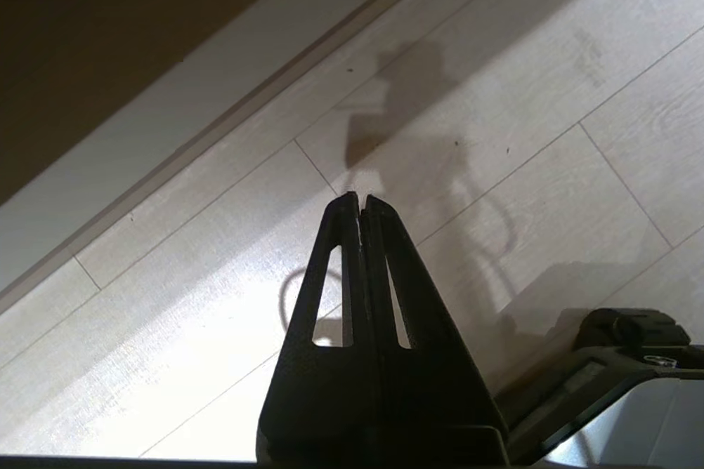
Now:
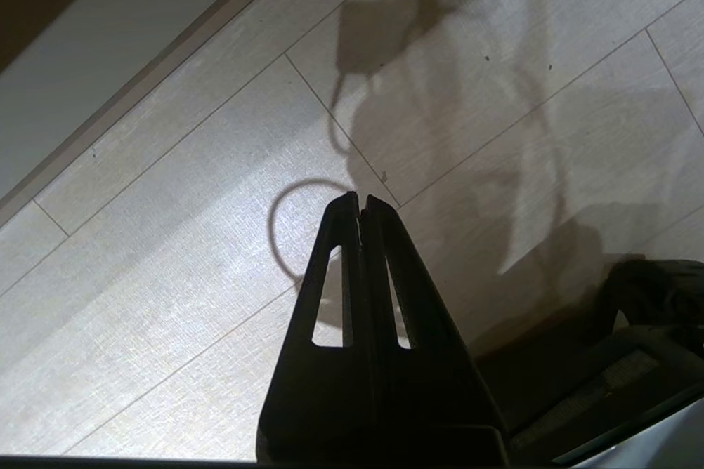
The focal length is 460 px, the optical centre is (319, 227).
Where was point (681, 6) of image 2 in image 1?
[603, 106]
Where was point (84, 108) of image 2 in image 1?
[134, 174]
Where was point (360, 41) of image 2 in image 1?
[355, 130]
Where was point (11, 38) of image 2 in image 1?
[84, 121]
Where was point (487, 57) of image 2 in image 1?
[456, 142]
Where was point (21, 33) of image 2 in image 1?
[92, 118]
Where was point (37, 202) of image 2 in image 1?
[77, 259]
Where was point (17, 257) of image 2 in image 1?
[52, 308]
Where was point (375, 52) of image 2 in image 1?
[366, 138]
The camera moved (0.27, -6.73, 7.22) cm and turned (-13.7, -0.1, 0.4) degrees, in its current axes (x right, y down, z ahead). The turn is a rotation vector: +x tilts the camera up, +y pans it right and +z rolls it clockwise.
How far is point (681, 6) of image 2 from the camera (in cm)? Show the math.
In image 1: (603, 106)
Lens distortion: small
Without the rotation = (603, 106) rotated by (13.7, 0.1, -0.4) degrees = (631, -25)
Parallax in x = 631 − 681 = -50 px
Pixels from centre = 631 − 319 = 312 px
Depth = (focal length × move right − pixels from centre × move ahead) / parallax = (460 × 0.27 − 312 × 7.22) / (-50) = (124.2 − 2252.64) / (-50) = -2128.44 / (-50) = 42.6 cm
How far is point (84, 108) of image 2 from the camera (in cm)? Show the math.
In image 1: (134, 174)
Lens distortion: small
Without the rotation = (134, 174) rotated by (13.7, 0.1, -0.4) degrees = (123, 59)
Parallax in y = 59 − 108 = -49 px
Pixels from centre = 59 − 227 = -168 px
Depth = (focal length × move down − pixels from centre × move ahead) / parallax = (460 × (-6.73) − (-168) × 7.22) / (-49) = (-3095.8 − (-1212.96)) / (-49) = -1882.84 / (-49) = 38.4 cm
